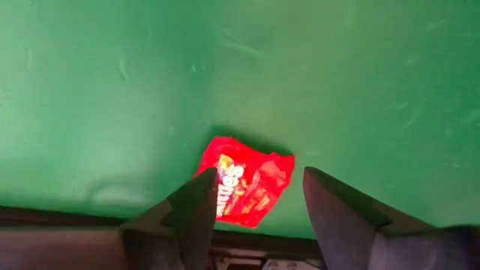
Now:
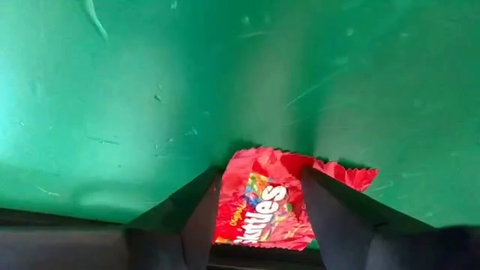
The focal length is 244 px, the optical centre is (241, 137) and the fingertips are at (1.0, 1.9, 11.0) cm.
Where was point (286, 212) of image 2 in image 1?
[243, 188]
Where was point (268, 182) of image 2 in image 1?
[232, 162]
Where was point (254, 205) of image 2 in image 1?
[222, 179]
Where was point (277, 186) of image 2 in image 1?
[237, 166]
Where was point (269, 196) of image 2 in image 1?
[232, 173]
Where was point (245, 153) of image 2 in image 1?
[218, 139]
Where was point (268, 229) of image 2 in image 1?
[230, 202]
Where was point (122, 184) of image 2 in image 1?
[129, 178]
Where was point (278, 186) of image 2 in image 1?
[238, 166]
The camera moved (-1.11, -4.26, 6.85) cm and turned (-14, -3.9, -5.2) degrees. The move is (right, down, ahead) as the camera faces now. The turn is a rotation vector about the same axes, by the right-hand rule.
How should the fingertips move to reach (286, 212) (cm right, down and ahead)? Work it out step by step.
Same point in image 1: (243, 188)
Lens distortion: small
Corrected for the turn = (243, 188) rotated by (14, 3.9, 5.2) degrees = (258, 128)
Shift in y = 128 - 212 = -84 px
Pixels from centre = 128 - 137 = -9 px
Depth = (focal length · move down - pixels from centre · move ahead) / shift = (244 · (-4.26) - (-9) · 6.85) / (-84) = (-1039.44 - (-61.65)) / (-84) = -977.79 / (-84) = 11.6 cm
Right of the camera = (x - centre x) · depth / focal length = (286 - 241) · 11.6 / 244 = 2.1 cm
Down from the camera = (y - centre y) · depth / focal length = (212 - 137) · 11.6 / 244 = 3.6 cm
From the fingertips = (right, down, depth) - fingertips = (2.1, 3.6, 11.6) - (1.0, 1.9, 11.0) = (1.1, 1.7, 0.6) cm
Between the fingers? no
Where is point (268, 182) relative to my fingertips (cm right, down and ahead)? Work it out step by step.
Same point in image 1: (232, 162)
Lens distortion: small
Corrected for the turn = (232, 162) rotated by (14, 3.9, 5.2) degrees = (249, 102)
Shift in y = 102 - 182 = -80 px
Pixels from centre = 102 - 137 = -35 px
Depth = (focal length · move down - pixels from centre · move ahead) / shift = (244 · (-4.26) - (-35) · 6.85) / (-80) = (-1039.44 - (-239.75)) / (-80) = -799.69 / (-80) = 10.0 cm
Right of the camera = (x - centre x) · depth / focal length = (268 - 241) · 10.0 / 244 = 1.1 cm
Down from the camera = (y - centre y) · depth / focal length = (182 - 137) · 10.0 / 244 = 1.8 cm
From the fingertips = (right, down, depth) - fingertips = (1.1, 1.8, 10.0) - (1.0, 1.9, 11.0) = (0.1, -0.1, -1.0) cm
Between the fingers? yes
